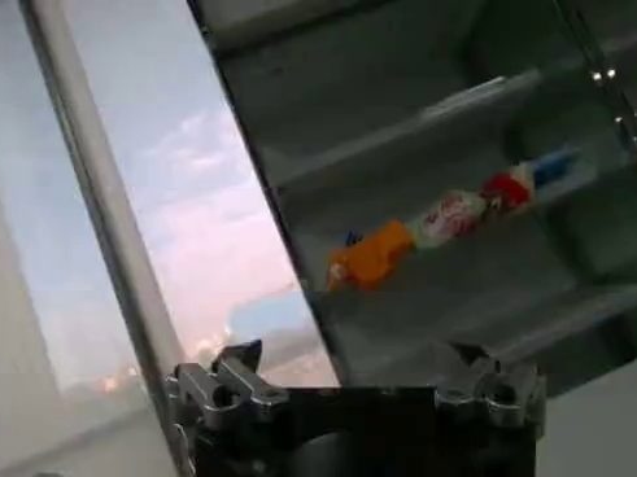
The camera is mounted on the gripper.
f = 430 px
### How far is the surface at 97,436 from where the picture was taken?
Somewhere near 166 centimeters.

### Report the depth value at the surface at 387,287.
About 150 centimeters from the camera.

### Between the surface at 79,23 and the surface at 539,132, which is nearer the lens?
I'd say the surface at 539,132.

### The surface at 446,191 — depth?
The surface at 446,191 sits about 160 centimeters away.

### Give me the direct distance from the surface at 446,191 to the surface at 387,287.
About 43 centimeters, straight-line.

